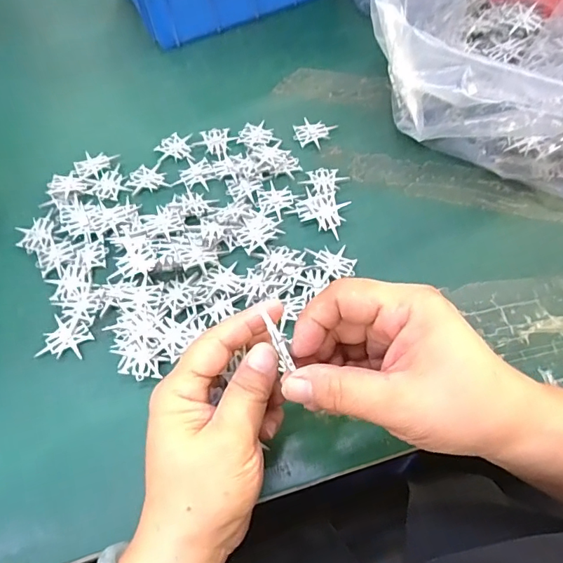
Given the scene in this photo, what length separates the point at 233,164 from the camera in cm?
40.6

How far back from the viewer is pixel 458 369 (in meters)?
0.20

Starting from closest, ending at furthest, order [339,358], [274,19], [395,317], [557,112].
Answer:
1. [395,317]
2. [339,358]
3. [557,112]
4. [274,19]

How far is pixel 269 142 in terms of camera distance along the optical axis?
0.42 metres

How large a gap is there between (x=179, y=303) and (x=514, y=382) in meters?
0.22

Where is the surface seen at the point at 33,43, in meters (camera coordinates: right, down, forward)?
(-0.284, -0.272, 0.536)

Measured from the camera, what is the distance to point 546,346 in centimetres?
32.2

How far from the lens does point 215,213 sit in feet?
1.24

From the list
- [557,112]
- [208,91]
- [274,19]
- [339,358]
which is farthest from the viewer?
[274,19]

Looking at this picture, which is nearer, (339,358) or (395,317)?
(395,317)

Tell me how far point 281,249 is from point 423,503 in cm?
20.0

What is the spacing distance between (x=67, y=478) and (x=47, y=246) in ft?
0.58

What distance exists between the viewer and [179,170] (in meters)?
0.41

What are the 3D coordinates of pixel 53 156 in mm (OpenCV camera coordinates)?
(-207, -114, 428)

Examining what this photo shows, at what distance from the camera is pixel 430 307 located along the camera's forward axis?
208 millimetres

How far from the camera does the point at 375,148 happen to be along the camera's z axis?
41.7 centimetres

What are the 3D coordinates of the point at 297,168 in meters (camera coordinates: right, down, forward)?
(0.014, -0.098, 0.405)

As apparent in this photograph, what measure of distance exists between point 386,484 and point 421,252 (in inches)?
6.81

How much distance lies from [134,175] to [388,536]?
0.34 metres

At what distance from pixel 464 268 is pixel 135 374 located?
25.0cm

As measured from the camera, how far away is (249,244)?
1.186 feet

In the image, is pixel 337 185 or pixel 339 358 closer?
pixel 339 358

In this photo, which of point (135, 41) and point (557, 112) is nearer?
point (557, 112)
